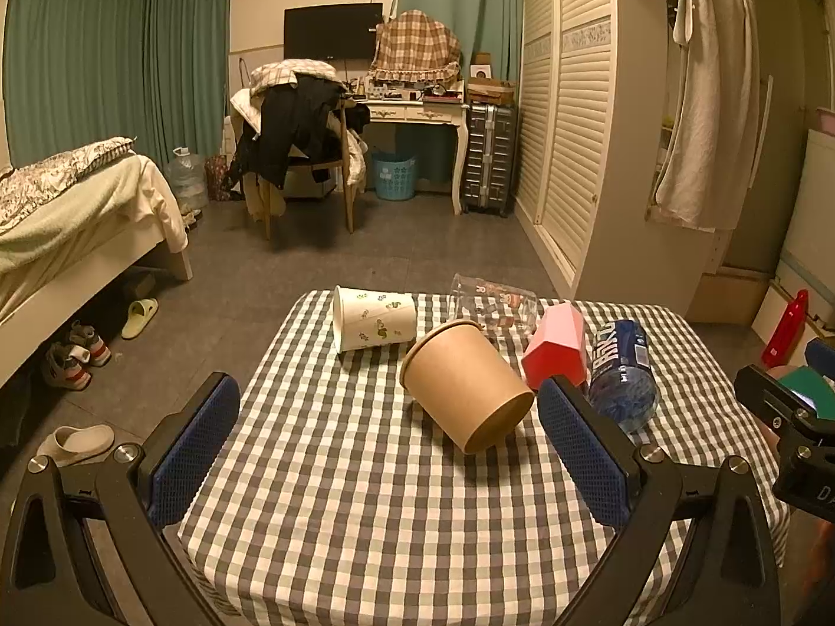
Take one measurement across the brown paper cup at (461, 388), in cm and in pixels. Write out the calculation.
Actual size ≈ 7.6 cm
Edge pixels: (428, 415), (502, 357)
Size in pixels = √((502 − 428)² + (415 − 357)²) = 94 px
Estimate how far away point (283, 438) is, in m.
0.29
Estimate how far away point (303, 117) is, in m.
1.38
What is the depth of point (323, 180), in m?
2.28
